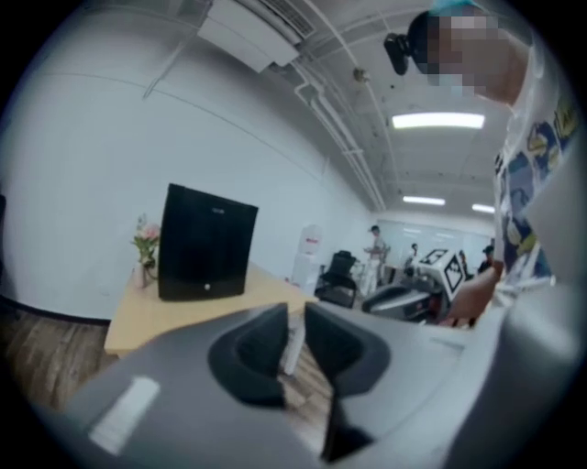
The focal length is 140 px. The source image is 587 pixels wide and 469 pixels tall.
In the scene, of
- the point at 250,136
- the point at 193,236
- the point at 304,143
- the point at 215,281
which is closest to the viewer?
the point at 193,236

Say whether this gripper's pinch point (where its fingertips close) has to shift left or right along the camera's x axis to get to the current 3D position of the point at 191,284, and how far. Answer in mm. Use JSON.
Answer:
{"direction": "left", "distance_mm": 442}

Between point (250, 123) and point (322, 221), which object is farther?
point (322, 221)

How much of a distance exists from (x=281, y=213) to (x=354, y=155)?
1.797m

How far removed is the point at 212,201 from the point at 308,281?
1.803m

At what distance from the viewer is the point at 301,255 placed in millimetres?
2083

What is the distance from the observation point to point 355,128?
211.1 cm

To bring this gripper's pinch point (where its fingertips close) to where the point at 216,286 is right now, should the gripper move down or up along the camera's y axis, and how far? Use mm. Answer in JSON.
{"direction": "down", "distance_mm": 186}

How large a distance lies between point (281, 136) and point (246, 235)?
63.08 inches

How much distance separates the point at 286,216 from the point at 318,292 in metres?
1.664

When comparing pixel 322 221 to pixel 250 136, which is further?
pixel 322 221

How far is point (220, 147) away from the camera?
43.75 inches

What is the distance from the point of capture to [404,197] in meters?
3.380

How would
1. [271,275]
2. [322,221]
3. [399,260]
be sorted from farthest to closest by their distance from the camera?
1. [399,260]
2. [322,221]
3. [271,275]

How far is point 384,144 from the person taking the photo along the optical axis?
2623mm

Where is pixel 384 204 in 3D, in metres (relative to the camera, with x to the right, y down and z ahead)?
(3.101, -1.043, 4.234)

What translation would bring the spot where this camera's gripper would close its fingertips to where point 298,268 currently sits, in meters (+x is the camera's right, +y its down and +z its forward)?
(0.048, 0.465, 1.951)

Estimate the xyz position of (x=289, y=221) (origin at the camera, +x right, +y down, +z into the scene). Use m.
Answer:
(-0.078, -0.194, 1.948)

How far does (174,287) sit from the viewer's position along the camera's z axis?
433 millimetres

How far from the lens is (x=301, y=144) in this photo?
187.5 centimetres

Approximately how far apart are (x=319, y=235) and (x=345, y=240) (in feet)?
5.227

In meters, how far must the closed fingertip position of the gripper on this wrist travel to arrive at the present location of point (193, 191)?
0.566

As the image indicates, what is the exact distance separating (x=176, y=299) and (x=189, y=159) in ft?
3.688

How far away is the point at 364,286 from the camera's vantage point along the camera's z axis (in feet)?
9.535

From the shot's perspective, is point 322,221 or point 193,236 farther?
point 322,221

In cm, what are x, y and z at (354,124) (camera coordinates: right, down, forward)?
(107.5, -200.6, 198.7)

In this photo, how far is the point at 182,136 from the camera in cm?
83.2
